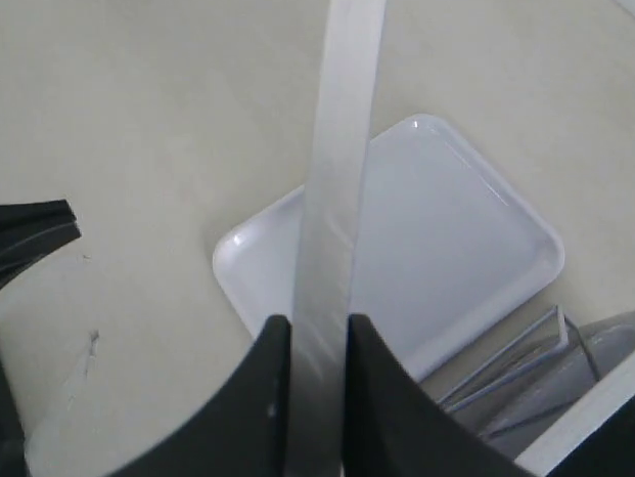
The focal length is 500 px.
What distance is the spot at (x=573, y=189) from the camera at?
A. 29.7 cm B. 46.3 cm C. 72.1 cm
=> B
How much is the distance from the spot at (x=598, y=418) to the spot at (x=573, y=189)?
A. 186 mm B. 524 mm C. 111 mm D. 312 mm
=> D
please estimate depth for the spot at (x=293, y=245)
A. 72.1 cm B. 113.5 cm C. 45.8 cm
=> C
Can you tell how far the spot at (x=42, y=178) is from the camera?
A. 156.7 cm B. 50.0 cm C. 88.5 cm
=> B
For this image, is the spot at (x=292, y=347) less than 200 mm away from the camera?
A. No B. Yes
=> B
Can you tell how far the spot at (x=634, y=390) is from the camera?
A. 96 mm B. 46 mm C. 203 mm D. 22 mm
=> C
